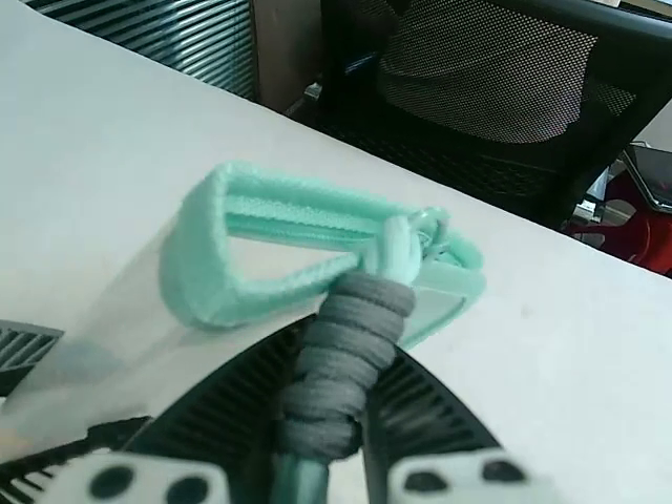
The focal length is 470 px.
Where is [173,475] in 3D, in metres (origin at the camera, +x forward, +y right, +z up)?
(0.077, -0.028, -0.036)

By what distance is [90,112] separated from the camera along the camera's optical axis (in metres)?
0.499

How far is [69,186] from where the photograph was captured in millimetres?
427

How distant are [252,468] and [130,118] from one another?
0.502 metres

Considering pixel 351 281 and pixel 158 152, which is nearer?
pixel 351 281

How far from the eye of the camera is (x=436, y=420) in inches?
3.79

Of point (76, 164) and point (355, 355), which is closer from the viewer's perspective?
point (355, 355)

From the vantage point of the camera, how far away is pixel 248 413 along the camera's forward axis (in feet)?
0.324

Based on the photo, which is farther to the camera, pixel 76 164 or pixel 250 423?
pixel 76 164

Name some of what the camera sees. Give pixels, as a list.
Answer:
- grey braided pull cord [352, 368]

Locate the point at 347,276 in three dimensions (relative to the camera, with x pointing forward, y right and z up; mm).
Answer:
(119, 0, -6)

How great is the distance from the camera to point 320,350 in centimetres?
11.0

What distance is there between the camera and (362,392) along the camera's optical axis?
0.352 feet

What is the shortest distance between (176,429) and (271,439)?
0.066 ft

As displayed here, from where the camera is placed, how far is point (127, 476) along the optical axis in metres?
0.075

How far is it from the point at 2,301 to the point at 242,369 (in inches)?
12.61

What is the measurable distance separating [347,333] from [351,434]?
0.072 ft

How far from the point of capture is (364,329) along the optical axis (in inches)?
4.41
